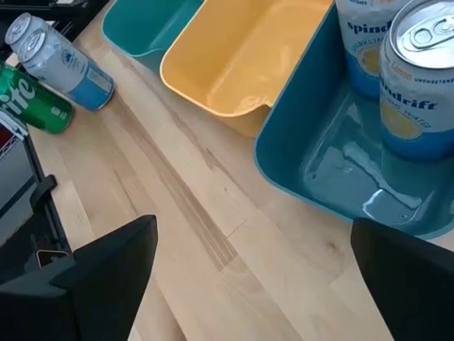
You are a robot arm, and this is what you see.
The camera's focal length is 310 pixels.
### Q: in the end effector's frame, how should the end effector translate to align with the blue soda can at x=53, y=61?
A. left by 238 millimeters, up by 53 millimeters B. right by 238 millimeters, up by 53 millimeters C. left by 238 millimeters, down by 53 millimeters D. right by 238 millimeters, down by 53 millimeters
A. left by 238 millimeters, up by 53 millimeters

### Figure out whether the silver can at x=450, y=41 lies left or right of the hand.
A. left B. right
B. right

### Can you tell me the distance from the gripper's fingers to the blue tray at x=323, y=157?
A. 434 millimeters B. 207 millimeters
B. 207 millimeters

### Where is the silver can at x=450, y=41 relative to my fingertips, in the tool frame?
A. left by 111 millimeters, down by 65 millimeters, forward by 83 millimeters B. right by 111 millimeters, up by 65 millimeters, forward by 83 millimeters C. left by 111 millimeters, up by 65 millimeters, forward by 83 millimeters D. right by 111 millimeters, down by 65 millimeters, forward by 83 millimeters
B. right by 111 millimeters, up by 65 millimeters, forward by 83 millimeters

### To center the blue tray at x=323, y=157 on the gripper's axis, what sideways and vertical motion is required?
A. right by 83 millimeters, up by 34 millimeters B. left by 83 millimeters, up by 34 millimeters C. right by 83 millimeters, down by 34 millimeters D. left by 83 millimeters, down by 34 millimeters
C. right by 83 millimeters, down by 34 millimeters

